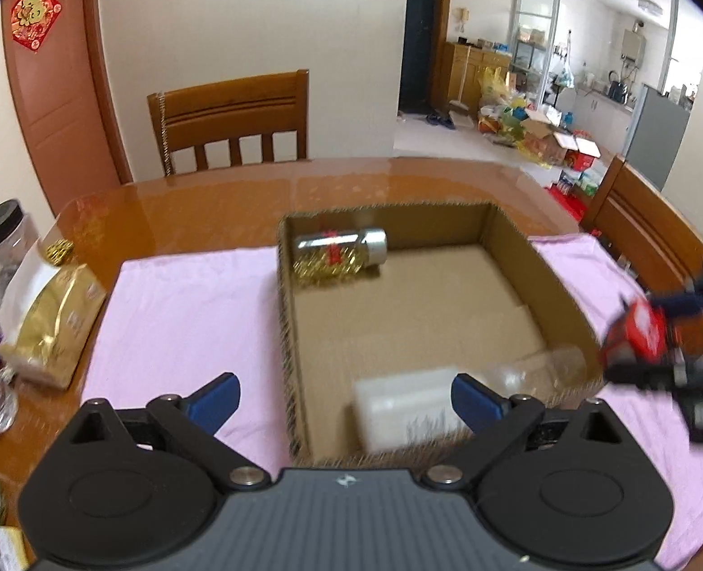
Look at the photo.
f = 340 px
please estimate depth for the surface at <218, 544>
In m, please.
0.037 m

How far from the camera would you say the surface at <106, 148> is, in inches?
58.9 in

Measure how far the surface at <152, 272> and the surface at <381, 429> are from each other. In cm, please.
32.7 cm

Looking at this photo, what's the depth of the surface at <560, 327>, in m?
0.269 m

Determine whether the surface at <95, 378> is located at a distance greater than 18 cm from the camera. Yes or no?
yes

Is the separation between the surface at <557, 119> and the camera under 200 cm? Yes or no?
no

